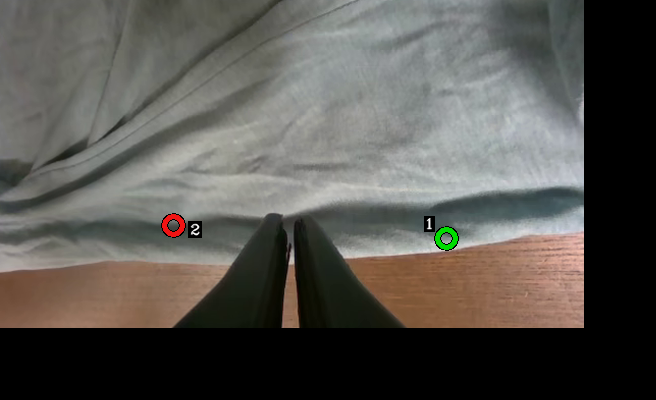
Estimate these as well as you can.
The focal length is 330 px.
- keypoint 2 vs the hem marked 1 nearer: The hem marked 1.
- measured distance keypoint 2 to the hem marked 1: 16.6 cm.
